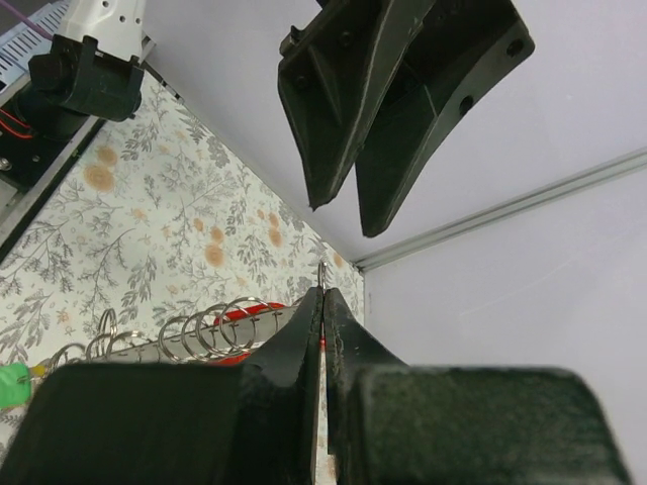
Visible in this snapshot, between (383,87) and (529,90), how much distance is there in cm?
70.4

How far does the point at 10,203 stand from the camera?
418 mm

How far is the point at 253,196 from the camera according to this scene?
79.0 cm

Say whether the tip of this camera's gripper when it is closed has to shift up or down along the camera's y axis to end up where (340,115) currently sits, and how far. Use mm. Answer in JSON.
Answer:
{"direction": "up", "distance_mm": 75}

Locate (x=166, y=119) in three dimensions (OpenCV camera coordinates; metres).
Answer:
(-0.270, -0.214, 0.661)

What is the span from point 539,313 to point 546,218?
9.24 inches

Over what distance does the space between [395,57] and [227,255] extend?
0.552 meters

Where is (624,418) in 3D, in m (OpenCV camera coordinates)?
(0.466, 0.270, 0.614)

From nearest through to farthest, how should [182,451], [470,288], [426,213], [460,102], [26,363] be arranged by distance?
[182,451]
[460,102]
[26,363]
[470,288]
[426,213]

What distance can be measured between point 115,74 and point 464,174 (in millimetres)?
713

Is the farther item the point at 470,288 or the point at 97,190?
the point at 470,288

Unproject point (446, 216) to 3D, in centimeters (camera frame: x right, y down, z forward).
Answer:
(29.8, -7.6, 98.8)

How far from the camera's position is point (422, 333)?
0.911m

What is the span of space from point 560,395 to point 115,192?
1.935 ft

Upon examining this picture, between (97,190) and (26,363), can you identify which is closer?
(26,363)

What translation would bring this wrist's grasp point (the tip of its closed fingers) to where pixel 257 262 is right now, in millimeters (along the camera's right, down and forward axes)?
(-128, 9, 581)

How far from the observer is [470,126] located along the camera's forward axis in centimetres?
79.5

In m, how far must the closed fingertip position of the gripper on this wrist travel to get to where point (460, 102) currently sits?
0.117

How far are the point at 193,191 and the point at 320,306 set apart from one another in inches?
23.07

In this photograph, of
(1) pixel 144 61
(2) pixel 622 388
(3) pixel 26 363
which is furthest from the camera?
(1) pixel 144 61

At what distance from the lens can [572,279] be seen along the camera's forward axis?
0.778 meters

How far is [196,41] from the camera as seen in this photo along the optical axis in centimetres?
69.5

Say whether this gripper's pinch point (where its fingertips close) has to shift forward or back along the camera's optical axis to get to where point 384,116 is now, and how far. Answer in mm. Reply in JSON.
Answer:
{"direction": "forward", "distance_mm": 63}

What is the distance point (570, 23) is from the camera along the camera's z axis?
643mm

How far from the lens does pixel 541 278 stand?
0.817 m

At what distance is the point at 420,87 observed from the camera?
0.201m

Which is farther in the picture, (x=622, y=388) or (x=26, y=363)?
(x=622, y=388)
